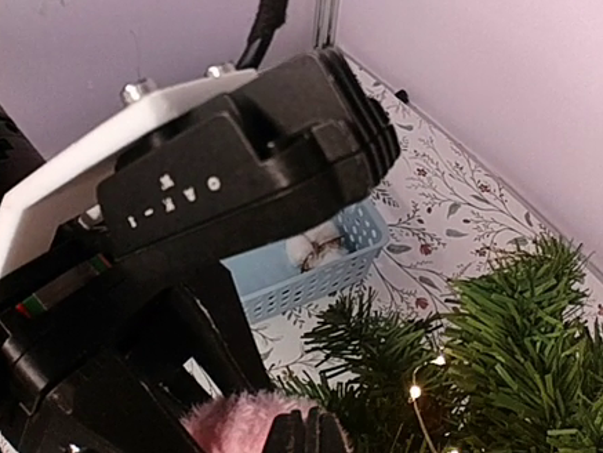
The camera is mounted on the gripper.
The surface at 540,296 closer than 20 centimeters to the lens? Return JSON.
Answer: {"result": true}
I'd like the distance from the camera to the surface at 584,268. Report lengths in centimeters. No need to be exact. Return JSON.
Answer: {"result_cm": 55}
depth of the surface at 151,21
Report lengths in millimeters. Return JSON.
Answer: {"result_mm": 604}
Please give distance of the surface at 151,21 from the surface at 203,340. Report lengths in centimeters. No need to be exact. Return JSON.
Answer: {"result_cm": 60}
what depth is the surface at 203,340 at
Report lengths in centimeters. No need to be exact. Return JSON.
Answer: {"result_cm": 13}
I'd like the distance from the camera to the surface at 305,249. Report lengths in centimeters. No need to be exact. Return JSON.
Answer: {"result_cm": 52}
